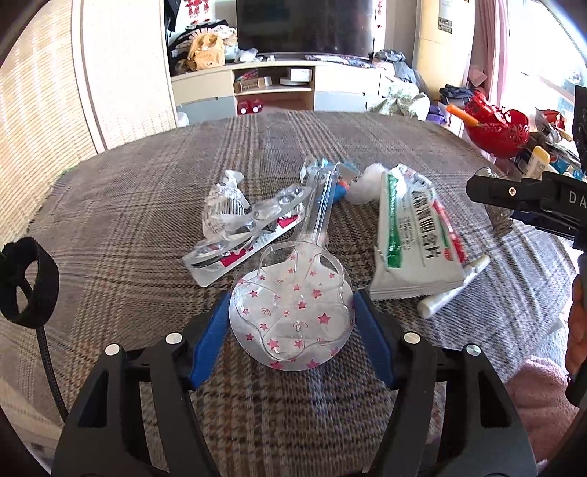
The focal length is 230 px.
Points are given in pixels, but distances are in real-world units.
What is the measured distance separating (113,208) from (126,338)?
0.585 ft

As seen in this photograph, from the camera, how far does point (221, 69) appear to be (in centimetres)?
101.9

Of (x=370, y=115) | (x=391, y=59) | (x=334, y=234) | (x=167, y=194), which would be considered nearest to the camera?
(x=334, y=234)

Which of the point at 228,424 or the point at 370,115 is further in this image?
the point at 370,115

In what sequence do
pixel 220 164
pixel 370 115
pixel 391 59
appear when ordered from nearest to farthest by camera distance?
pixel 220 164, pixel 370 115, pixel 391 59

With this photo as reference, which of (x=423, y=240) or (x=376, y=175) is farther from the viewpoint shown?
(x=376, y=175)

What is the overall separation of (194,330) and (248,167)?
21.4 centimetres

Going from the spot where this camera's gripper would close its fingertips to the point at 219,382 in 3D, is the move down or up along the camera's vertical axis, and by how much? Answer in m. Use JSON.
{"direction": "down", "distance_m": 0.048}

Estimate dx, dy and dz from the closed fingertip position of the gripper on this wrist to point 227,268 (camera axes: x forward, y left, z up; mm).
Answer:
(26, 48, 12)

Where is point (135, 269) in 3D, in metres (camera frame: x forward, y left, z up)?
(0.154, 0.134, -0.028)

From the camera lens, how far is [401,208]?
0.16 meters

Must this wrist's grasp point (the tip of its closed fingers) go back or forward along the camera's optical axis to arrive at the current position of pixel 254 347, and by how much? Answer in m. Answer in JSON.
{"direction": "back", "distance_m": 0.029}

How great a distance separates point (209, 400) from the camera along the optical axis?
9.6cm

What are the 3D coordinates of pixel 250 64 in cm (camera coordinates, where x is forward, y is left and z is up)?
(105.2, 26.5, 103.7)

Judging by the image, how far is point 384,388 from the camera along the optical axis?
10.0cm

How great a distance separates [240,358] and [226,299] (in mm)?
39

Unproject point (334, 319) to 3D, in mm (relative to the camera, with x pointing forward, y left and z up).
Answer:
(110, -21, -43)

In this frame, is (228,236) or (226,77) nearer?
(228,236)

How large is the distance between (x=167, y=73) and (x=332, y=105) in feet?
3.33

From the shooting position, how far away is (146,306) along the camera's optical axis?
0.438ft

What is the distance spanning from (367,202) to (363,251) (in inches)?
2.42

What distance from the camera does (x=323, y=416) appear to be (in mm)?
92

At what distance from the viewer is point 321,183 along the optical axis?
18.1cm

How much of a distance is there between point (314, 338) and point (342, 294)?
1.12 inches

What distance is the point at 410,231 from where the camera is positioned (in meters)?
0.15

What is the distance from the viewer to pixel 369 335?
8.6 centimetres

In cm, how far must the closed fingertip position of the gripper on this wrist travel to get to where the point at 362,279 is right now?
5.3
